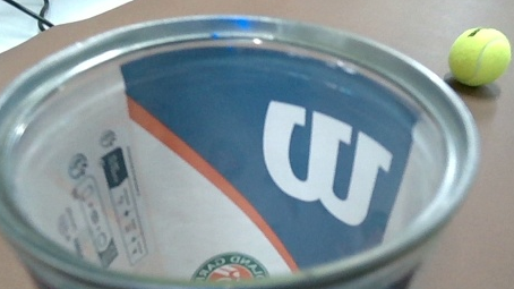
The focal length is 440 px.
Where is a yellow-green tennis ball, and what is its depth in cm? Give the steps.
Pixel: (480, 53)
Endpoints: (450, 56), (511, 56)
Size in pixels = 511 - 450 = 61 px
Real size ≈ 6.8 cm
Distance from the camera = focal length * real size / size in pixels = 440 * 6.8 / 61 = 49.0 cm
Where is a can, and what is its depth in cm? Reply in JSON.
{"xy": [221, 193], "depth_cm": 16.7}
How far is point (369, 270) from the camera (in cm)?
8.8
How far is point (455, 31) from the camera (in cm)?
66.4
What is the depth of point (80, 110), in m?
0.12
